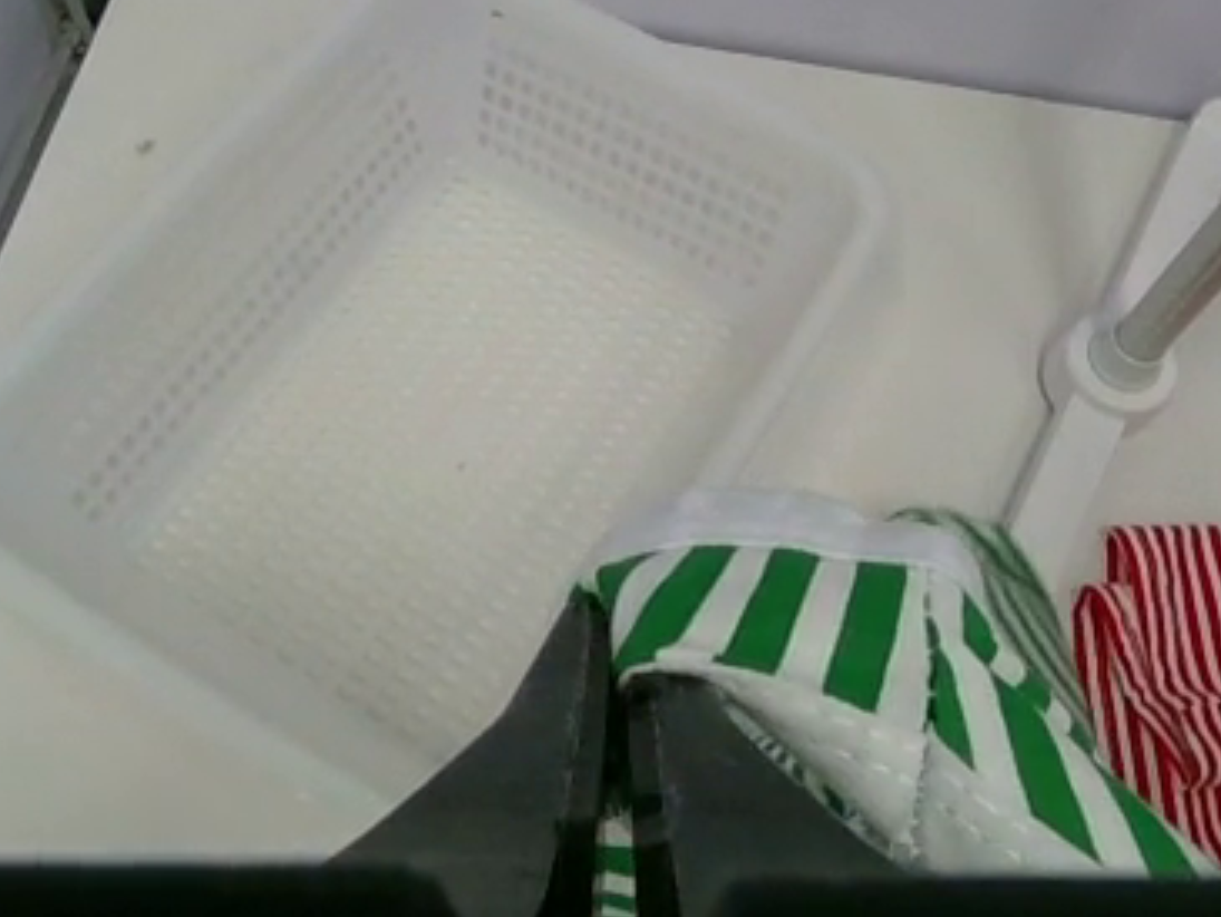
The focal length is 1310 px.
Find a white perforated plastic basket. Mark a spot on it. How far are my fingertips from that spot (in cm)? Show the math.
Where the fingertips would meet: pixel (630, 650), depth ≈ 14.9 cm
White perforated plastic basket: pixel (490, 282), depth ≈ 64.2 cm
Ahead = object depth − fingertip depth = 64.2 − 14.9 = 49.3 cm
Right of the fingertips ≈ -7.5 cm
Down from the fingertips ≈ -11.7 cm
Total distance = √(ahead² + right² + down²) = √(49.3² + (-7.5)² + (-11.7)²) = 51.2 cm
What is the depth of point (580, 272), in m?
0.65
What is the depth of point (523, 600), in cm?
57.3
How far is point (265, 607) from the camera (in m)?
0.56
